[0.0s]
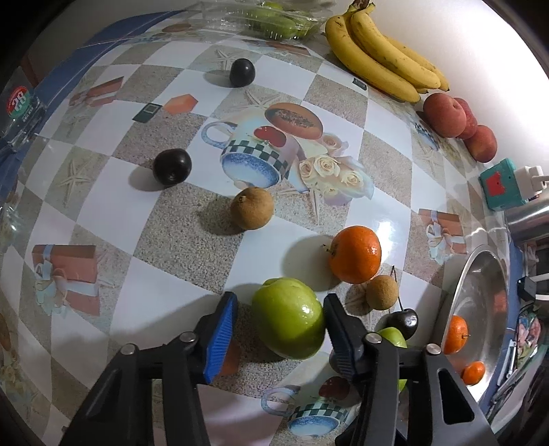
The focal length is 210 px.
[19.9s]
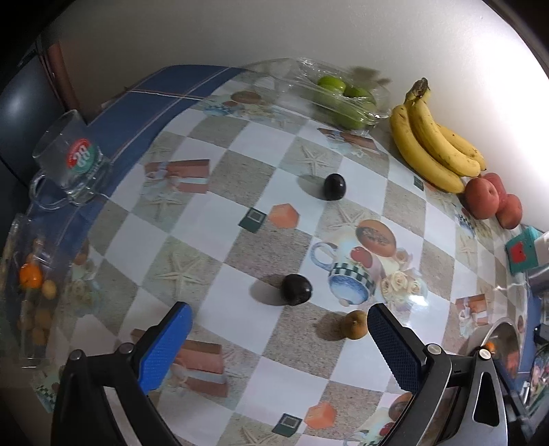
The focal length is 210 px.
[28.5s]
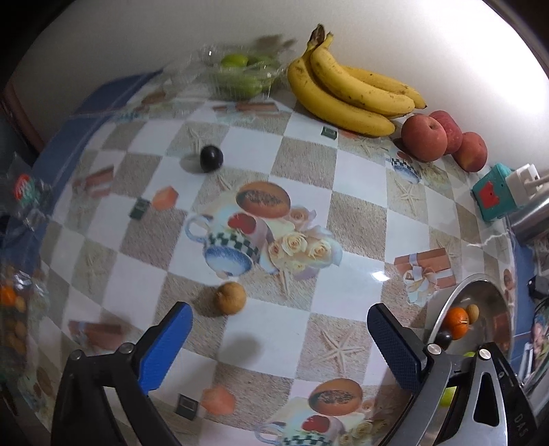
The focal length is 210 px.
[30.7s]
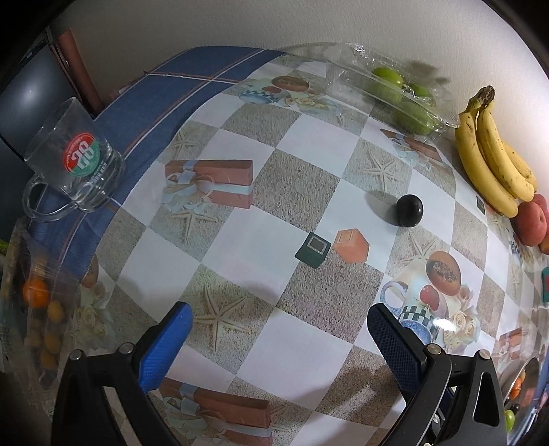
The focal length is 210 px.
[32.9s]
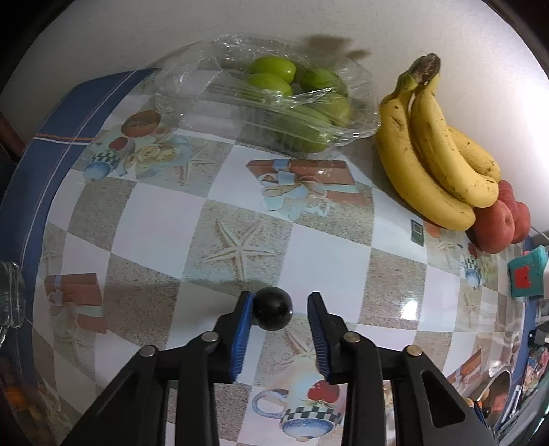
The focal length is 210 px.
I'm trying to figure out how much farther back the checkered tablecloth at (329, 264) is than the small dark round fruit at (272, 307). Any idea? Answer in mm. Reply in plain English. Along the optical axis, the checkered tablecloth at (329, 264) is offset behind the small dark round fruit at (272, 307) by 34 millimetres.
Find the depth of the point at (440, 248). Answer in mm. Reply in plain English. Relative to the camera, the point at (440, 248) sits at a depth of 173 millimetres.
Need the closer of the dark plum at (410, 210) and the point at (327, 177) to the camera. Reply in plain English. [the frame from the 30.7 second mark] The nearer to the camera, of the dark plum at (410, 210) and the point at (327, 177), is the dark plum at (410, 210).
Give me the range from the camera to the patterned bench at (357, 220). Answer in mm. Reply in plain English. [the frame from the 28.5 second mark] The estimated depth of the patterned bench at (357, 220) from the camera is 203 millimetres.
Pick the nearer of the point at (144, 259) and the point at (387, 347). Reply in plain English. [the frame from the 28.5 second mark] In the depth comparison of the point at (144, 259) and the point at (387, 347), the closer one is the point at (387, 347).
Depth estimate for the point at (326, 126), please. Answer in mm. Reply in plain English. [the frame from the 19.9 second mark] Along the camera's viewing axis, the point at (326, 126) is 275 millimetres out.
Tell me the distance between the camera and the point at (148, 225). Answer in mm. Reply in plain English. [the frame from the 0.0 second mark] In camera coordinates, the point at (148, 225) has a depth of 122 millimetres.
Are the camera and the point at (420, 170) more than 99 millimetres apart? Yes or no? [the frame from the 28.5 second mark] Yes.
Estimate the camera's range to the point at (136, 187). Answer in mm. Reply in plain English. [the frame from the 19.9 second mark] The distance between the lens and the point at (136, 187) is 211 millimetres.
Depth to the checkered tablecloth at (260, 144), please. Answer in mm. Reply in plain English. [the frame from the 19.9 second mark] The checkered tablecloth at (260, 144) has a depth from the camera of 244 millimetres.
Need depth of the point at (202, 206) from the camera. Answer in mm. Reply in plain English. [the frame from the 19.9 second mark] The distance from the camera to the point at (202, 206) is 209 millimetres.
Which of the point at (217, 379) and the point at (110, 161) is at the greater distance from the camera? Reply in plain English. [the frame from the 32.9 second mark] Of the point at (217, 379) and the point at (110, 161), the one farther from the camera is the point at (110, 161).
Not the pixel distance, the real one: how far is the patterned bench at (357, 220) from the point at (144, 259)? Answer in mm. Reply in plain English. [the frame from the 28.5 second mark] From the patterned bench at (357, 220) to the point at (144, 259) it is 215 millimetres.
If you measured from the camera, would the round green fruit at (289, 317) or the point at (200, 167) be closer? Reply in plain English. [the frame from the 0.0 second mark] Between the round green fruit at (289, 317) and the point at (200, 167), the lens is nearest to the round green fruit at (289, 317).
